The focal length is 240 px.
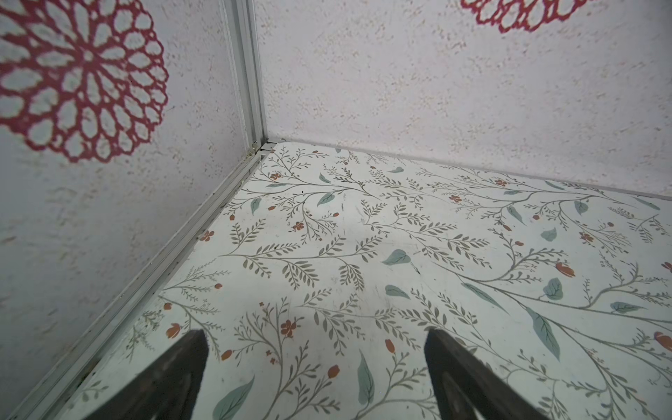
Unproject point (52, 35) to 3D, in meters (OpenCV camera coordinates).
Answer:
(-0.206, -0.127, 0.183)

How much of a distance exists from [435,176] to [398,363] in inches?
10.68

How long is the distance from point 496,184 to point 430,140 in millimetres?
124

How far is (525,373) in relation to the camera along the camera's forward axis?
0.18 meters

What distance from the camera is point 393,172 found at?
0.37 m

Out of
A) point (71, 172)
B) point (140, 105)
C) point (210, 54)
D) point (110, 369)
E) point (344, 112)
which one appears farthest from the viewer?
point (344, 112)

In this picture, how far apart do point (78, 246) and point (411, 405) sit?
31.5cm

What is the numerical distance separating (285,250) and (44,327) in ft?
0.73

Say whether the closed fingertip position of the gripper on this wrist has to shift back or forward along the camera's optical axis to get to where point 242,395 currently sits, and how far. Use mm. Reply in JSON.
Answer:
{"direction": "forward", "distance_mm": 74}

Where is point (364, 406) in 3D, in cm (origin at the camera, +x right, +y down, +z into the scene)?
(3.4, 13.0, 16.4)

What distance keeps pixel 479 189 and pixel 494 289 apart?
0.17 m

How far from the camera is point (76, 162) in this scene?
211mm

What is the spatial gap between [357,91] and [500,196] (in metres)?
0.27

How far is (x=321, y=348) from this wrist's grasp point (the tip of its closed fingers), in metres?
0.11

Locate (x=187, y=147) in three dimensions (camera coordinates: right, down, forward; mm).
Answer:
(-183, -80, 333)

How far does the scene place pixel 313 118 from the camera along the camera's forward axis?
0.45m

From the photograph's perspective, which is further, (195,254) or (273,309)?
(195,254)

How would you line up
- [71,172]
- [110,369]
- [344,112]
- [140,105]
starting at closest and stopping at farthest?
[110,369]
[71,172]
[140,105]
[344,112]

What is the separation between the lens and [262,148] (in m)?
0.46

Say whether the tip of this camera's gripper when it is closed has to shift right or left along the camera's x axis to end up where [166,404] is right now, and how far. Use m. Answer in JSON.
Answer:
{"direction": "left", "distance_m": 0.045}

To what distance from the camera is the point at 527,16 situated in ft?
0.99

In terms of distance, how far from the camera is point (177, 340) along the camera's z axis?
19.4 centimetres

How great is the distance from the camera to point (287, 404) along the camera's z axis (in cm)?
16.5

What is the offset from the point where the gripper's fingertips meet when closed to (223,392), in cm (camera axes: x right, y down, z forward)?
(-6.6, 7.3, 7.5)

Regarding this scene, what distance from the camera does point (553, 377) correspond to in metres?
0.18

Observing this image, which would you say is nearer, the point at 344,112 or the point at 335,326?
the point at 335,326

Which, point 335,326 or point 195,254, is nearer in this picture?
point 335,326
